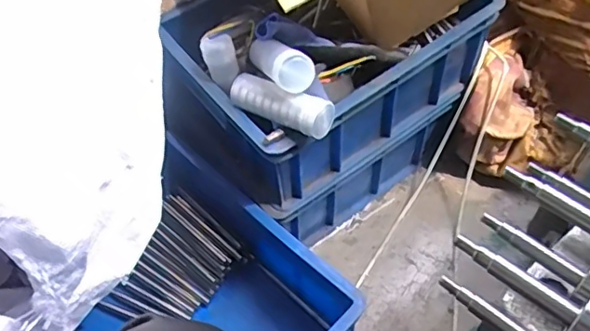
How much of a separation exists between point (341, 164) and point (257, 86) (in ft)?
0.591

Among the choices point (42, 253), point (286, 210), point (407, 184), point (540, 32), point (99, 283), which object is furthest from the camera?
point (407, 184)

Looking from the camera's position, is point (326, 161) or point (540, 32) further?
point (540, 32)

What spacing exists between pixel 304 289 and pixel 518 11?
535 mm

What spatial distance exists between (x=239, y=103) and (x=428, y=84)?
29.0 centimetres

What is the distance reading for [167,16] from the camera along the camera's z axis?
78.7 cm

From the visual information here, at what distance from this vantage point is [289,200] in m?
0.758

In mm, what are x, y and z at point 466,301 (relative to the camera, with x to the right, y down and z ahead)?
(103, 82, 337)

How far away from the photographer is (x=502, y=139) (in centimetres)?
87.7

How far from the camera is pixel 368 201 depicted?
92.7 cm

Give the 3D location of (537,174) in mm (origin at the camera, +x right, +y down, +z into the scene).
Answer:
(165, 6, 385)

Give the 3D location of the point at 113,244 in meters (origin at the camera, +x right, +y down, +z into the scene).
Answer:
(-0.184, 0.080, 0.569)

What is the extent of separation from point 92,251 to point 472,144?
0.576 m

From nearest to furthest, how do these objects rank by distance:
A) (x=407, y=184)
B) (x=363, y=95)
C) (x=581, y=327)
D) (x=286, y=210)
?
(x=581, y=327) → (x=363, y=95) → (x=286, y=210) → (x=407, y=184)

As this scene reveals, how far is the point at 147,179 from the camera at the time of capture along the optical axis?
0.596 m

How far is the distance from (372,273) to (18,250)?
0.519 metres

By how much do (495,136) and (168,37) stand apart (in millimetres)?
508

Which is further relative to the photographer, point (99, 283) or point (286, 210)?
point (286, 210)

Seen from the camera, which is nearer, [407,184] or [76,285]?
[76,285]

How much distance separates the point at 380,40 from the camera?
0.758 meters

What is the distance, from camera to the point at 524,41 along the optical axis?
89.3cm

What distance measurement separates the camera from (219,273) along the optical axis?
838 mm

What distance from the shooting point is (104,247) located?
563mm
